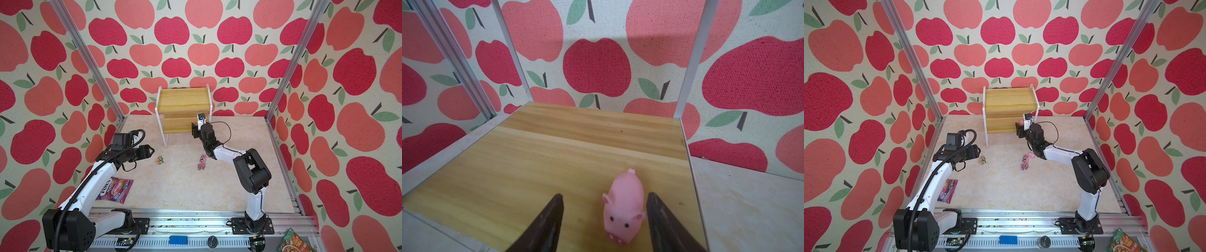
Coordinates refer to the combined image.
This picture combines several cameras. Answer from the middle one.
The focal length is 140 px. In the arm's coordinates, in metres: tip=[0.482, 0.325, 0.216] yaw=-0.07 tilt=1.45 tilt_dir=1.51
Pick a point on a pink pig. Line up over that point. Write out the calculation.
Pink pig: pixel (623, 207)
Where the gripper would land: (606, 212)
Error right in the image: about 0.014 m
Error up in the image: about 0.001 m
Image right, in the arm's axes = (cos(yaw), sin(yaw)) = (cos(-0.07), sin(-0.07)) = (0.998, -0.070)
Image up, in the arm's axes = (-sin(yaw), cos(yaw)) = (0.070, 0.998)
Move = error right * image right + error up * image up = 0.014 * (0.998, -0.070) + 0.001 * (0.070, 0.998) = (0.014, 0.000) m
Goal = tip + move = (0.482, 0.325) + (0.014, 0.000) = (0.496, 0.325) m
Length of the move = sqrt(0.014^2 + 0.000^2) = 0.014 m
Already lined up (within 0.02 m)? 0.014 < 0.02, so yes
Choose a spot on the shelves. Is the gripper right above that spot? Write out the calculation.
Shelves: pixel (554, 163)
Where the gripper would land: (606, 212)
Error right in the image: about -0.064 m
Error up in the image: about 0.064 m
Image right, in the arm's axes = (cos(yaw), sin(yaw)) = (cos(-0.07), sin(-0.07)) = (0.998, -0.070)
Image up, in the arm's axes = (-sin(yaw), cos(yaw)) = (0.070, 0.998)
Move = error right * image right + error up * image up = -0.064 * (0.998, -0.070) + 0.064 * (0.070, 0.998) = (-0.059, 0.068) m
Goal = tip + move = (0.482, 0.325) + (-0.059, 0.068) = (0.423, 0.393) m
Length of the move = sqrt((-0.059)^2 + 0.068^2) = 0.090 m
Lined up (within 0.02 m)? 0.090 >= 0.02, so no
